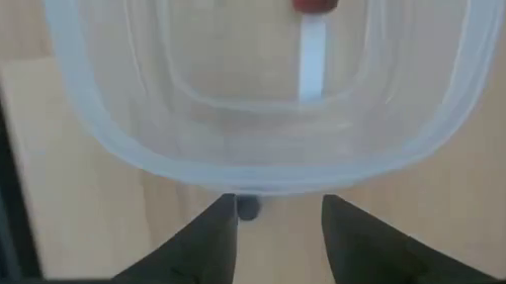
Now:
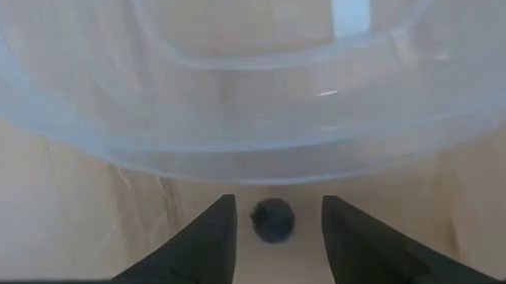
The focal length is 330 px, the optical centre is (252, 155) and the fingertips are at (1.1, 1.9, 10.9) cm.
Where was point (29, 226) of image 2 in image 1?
[80, 204]
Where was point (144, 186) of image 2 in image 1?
[164, 179]
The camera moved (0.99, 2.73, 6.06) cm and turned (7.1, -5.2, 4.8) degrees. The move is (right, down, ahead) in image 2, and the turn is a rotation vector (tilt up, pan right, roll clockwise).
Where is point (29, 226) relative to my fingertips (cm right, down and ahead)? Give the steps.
In image 1: (80, 204)
Lens distortion: small
With the camera's turn undone = (80, 204) rotated by (-7.1, 5.2, -4.8) degrees = (118, 257)
Parallax in x = 118 - 29 = 89 px
Pixels from centre = 118 - 252 = -134 px
Depth = (focal length * move right - pixels from centre * move ahead) / parallax = (330 * 0.99 - (-134) * 6.06) / 89 = (326.7 - (-812.04)) / 89 = 1138.74 / 89 = 12.8 cm
Right of the camera ≈ -8.8 cm
Down from the camera ≈ 2.8 cm
Offset = (right, down, depth) - fingertips = (-8.8, 2.8, 12.8) - (1.1, 1.9, 10.9) = (-9.9, 0.9, 1.9) cm
Between the fingers? no
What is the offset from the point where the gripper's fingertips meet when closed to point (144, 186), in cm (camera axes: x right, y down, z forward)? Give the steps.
In image 1: (164, 179)
Lens distortion: small
With the camera's turn undone = (164, 179) rotated by (-7.1, 5.2, -4.8) degrees = (198, 226)
Parallax in x = 198 - 144 = 54 px
Pixels from centre = 198 - 252 = -54 px
Depth = (focal length * move right - pixels from centre * move ahead) / parallax = (330 * 0.99 - (-54) * 6.06) / 54 = (326.7 - (-327.24)) / 54 = 653.94 / 54 = 12.1 cm
Right of the camera = (x - centre x) * depth / focal length = (144 - 252) * 12.1 / 330 = -4.0 cm
Down from the camera = (y - centre y) * depth / focal length = (186 - 155) * 12.1 / 330 = 1.1 cm
Offset = (right, down, depth) - fingertips = (-4.0, 1.1, 12.1) - (1.1, 1.9, 10.9) = (-5.1, -0.8, 1.2) cm
Between the fingers? no
